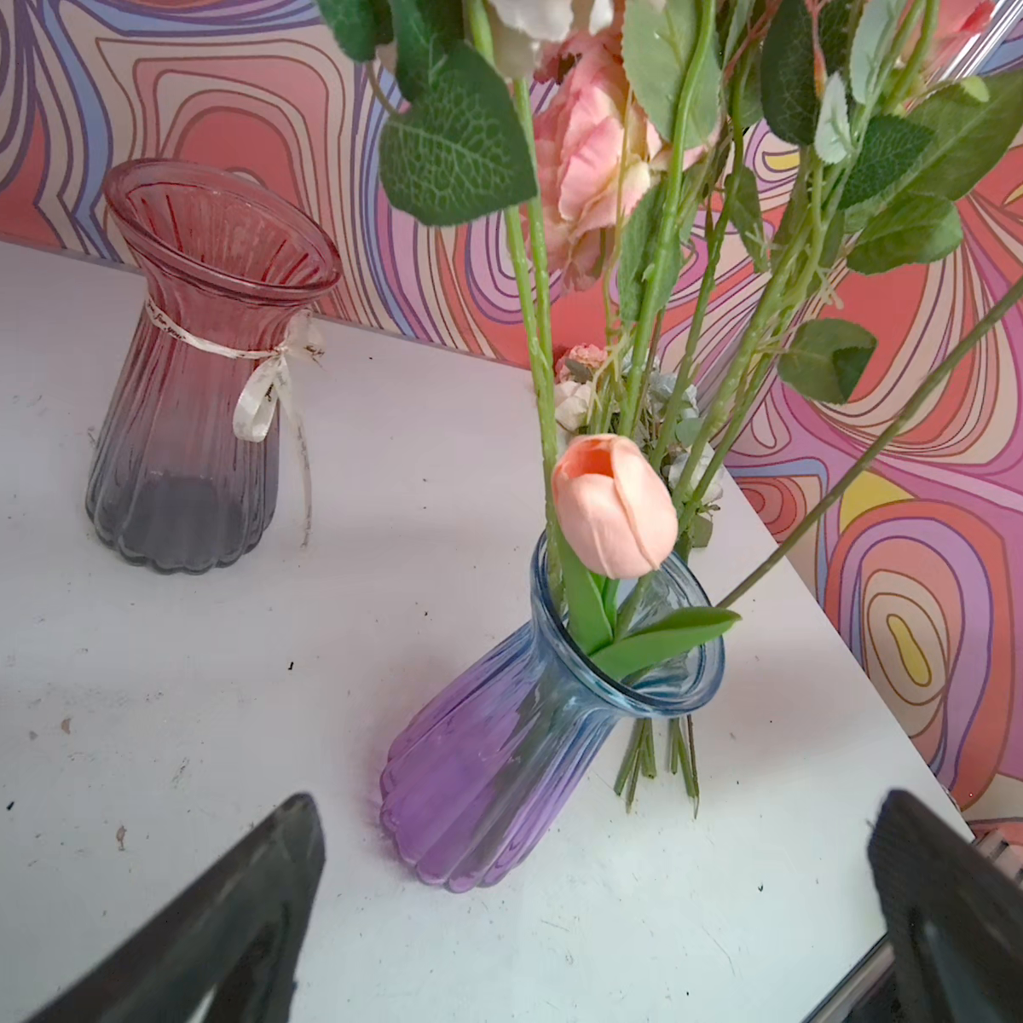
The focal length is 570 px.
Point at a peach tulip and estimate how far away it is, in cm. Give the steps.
Pixel: (611, 505)
Opposite edges: (582, 435), (644, 575)
Span in pixels = √((644 − 582)² + (575 − 435)²) = 153 px
Actual span ≈ 4.2 cm
Depth = focal length × actual span ÷ span in pixels = 570 × 4.2 ÷ 153 = 15.6 cm
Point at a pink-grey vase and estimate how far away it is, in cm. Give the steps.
Pixel: (198, 398)
Opposite edges: (201, 573), (226, 172)
Span in pixels = √((226 − 201)² + (573 − 172)²) = 402 px
Actual span ≈ 22.9 cm
Depth = focal length × actual span ÷ span in pixels = 570 × 22.9 ÷ 402 = 32.5 cm
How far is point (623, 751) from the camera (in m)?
0.48
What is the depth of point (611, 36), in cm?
17.5
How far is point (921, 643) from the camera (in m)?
0.78
